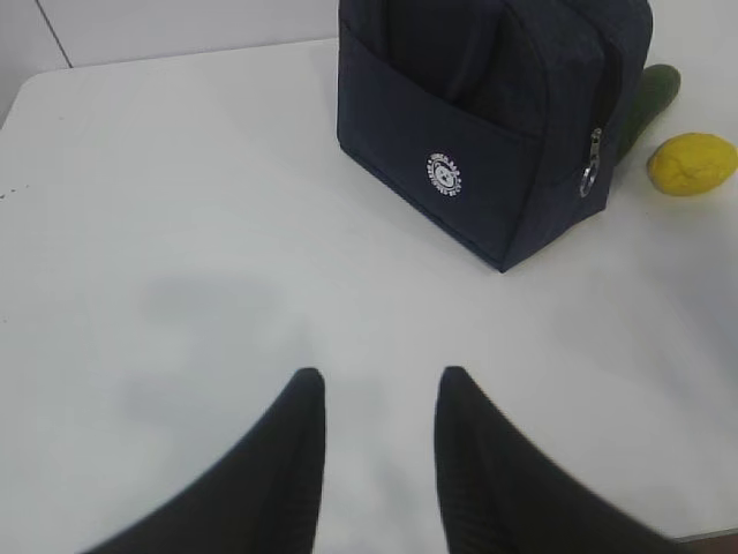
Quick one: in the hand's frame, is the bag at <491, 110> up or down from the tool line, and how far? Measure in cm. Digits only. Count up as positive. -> 3.1
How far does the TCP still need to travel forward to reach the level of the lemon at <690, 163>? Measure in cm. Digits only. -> 35.5
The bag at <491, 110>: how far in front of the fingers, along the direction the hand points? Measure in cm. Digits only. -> 27.4
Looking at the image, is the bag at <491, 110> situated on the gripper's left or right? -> right
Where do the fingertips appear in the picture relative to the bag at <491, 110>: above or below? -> below
